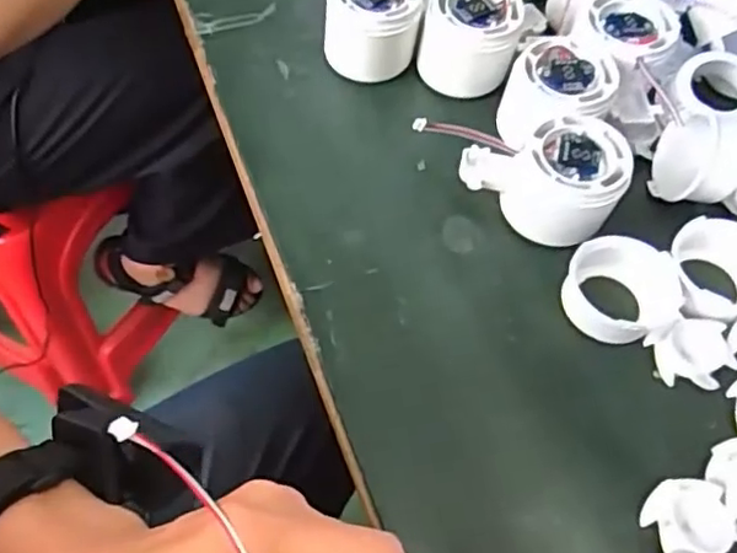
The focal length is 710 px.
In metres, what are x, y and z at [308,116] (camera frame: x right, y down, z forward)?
(-0.040, -0.103, 0.459)

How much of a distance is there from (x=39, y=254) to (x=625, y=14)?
2.104 ft

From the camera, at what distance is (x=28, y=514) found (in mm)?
245

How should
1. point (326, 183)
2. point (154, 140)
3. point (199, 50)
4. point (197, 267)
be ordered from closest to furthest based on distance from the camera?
point (326, 183), point (199, 50), point (154, 140), point (197, 267)

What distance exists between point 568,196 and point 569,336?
0.074 metres

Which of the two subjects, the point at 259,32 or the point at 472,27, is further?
the point at 259,32

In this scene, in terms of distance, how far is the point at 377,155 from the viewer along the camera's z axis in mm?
439

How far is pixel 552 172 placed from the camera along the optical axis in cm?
38.4

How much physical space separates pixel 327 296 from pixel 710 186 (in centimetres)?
21.8

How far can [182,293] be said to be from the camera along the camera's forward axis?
981 millimetres

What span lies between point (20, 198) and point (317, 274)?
429 mm

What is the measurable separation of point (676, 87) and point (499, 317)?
0.644 ft

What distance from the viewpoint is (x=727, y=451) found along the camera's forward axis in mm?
363

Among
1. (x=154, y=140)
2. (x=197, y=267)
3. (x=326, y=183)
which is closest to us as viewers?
(x=326, y=183)

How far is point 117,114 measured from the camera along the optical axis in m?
0.647

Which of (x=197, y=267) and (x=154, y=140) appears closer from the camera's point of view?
(x=154, y=140)

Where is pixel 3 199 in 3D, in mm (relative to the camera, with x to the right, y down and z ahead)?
(-361, -76, 663)

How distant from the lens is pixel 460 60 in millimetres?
445

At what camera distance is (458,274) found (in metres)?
0.405

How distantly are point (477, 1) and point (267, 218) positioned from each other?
0.613 ft

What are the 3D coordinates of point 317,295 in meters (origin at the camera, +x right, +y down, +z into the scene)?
(-0.030, 0.011, 0.393)

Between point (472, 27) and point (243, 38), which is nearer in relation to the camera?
point (472, 27)

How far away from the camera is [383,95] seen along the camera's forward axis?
1.534ft
